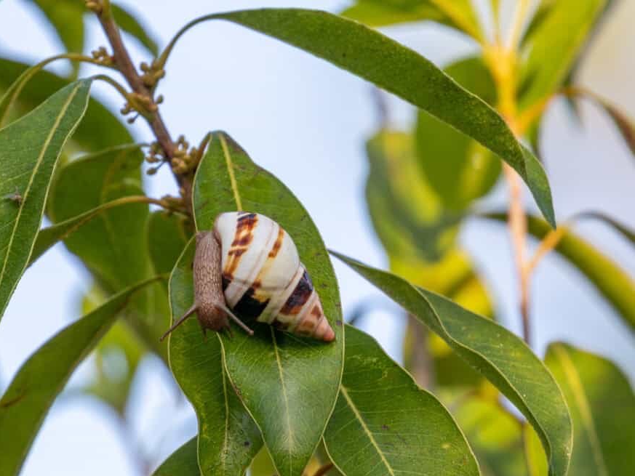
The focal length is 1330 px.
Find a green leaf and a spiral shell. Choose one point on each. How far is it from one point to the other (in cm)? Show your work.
Green leaf: pixel (399, 79), depth: about 37.0 cm
Spiral shell: pixel (268, 276), depth: about 34.4 cm
Offset across the image: about 6.6 cm
Depth offset = 37.0 - 34.4 = 2.6 cm
Total distance = sqrt(offset across the image^2 + depth offset^2) = sqrt(6.6^2 + 2.6^2) = 7.1 cm
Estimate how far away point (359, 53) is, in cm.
37.5
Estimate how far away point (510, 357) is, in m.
0.380
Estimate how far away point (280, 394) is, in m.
0.325
